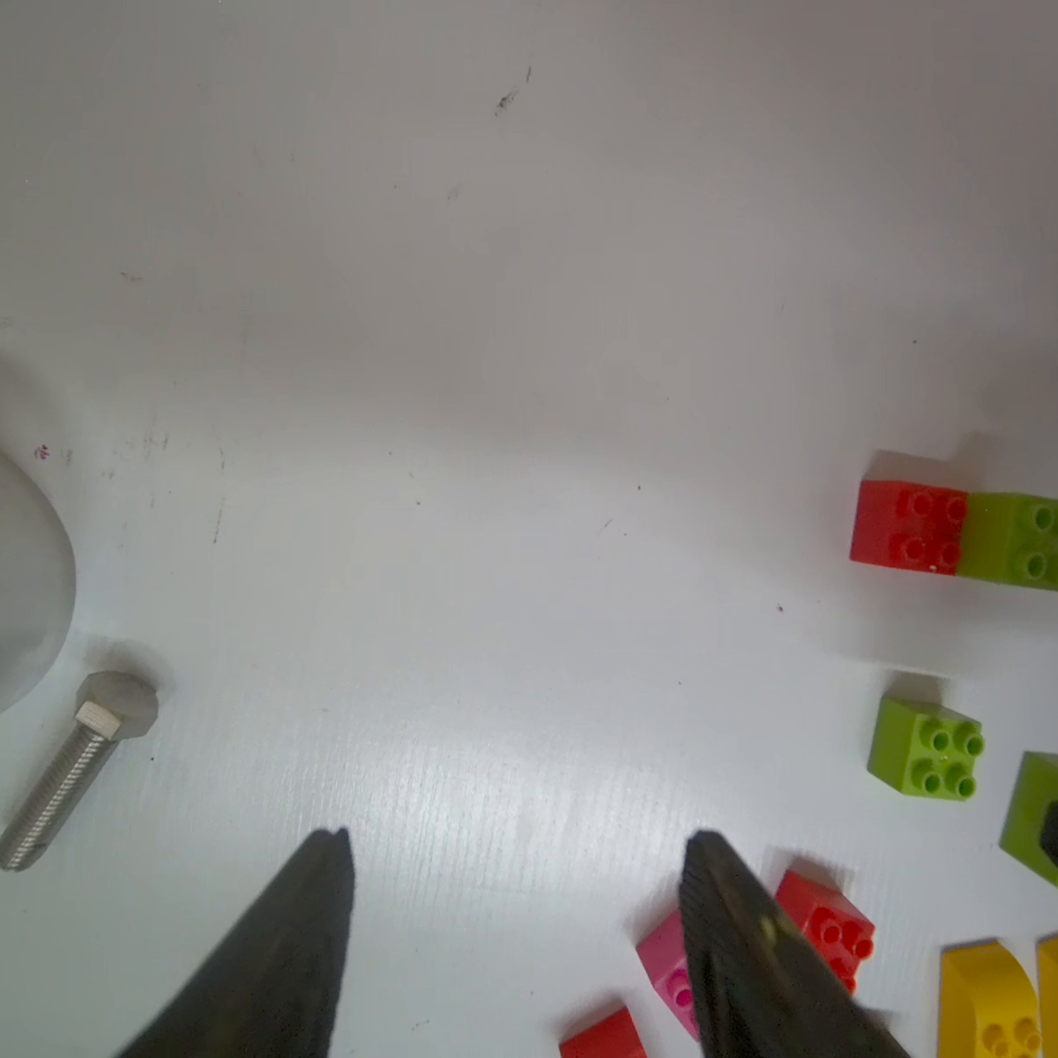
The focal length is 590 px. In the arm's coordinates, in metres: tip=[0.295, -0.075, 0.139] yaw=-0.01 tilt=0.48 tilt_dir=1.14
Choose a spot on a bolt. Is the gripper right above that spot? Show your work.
Bolt: pixel (117, 699)
Where the gripper would land: (445, 659)
Gap right in the picture ≈ -0.106 m
Gap up in the picture ≈ -0.004 m
Picture right, in the arm's axes = (cos(yaw), sin(yaw)) = (cos(-0.01), sin(-0.01)) = (1.000, -0.010)
Picture up, in the arm's axes = (-sin(yaw), cos(yaw)) = (0.010, 1.000)
Move = gap right · picture right + gap up · picture up = -0.106 · (1.000, -0.010) + (-0.004) · (0.010, 1.000) = (-0.106, -0.003) m
Goal = tip + move = (0.295, -0.075) + (-0.106, -0.003) = (0.189, -0.078) m
Length of the move = √((-0.106)² + (-0.003)²) = 0.106 m
Lined up (within 0.02 m)? 0.106 ≥ 0.02, so no
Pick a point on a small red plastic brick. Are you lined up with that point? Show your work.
Small red plastic brick: pixel (911, 519)
Where the gripper would land: (445, 659)
Gap right in the picture ≈ 0.181 m
Gap up in the picture ≈ 0.049 m
Picture right, in the arm's axes = (cos(yaw), sin(yaw)) = (cos(-0.01), sin(-0.01)) = (1.000, -0.010)
Picture up, in the arm's axes = (-sin(yaw), cos(yaw)) = (0.010, 1.000)
Move = gap right · picture right + gap up · picture up = 0.181 · (1.000, -0.010) + 0.049 · (0.010, 1.000) = (0.181, 0.047) m
Goal = tip + move = (0.295, -0.075) + (0.181, 0.047) = (0.476, -0.028) m
Length of the move = √(0.181² + 0.047²) = 0.187 m
Lined up (within 0.02 m)? 0.187 ≥ 0.02, so no
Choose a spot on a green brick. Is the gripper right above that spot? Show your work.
Green brick: pixel (928, 743)
Where the gripper would land: (445, 659)
Gap right in the picture ≈ 0.189 m
Gap up in the picture ≈ -0.035 m
Picture right, in the arm's axes = (cos(yaw), sin(yaw)) = (cos(-0.01), sin(-0.01)) = (1.000, -0.010)
Picture up, in the arm's axes = (-sin(yaw), cos(yaw)) = (0.010, 1.000)
Move = gap right · picture right + gap up · picture up = 0.189 · (1.000, -0.010) + (-0.035) · (0.010, 1.000) = (0.189, -0.037) m
Goal = tip + move = (0.295, -0.075) + (0.189, -0.037) = (0.484, -0.112) m
Length of the move = √(0.189² + (-0.037)²) = 0.193 m
Lined up (within 0.02 m)? 0.193 ≥ 0.02, so no
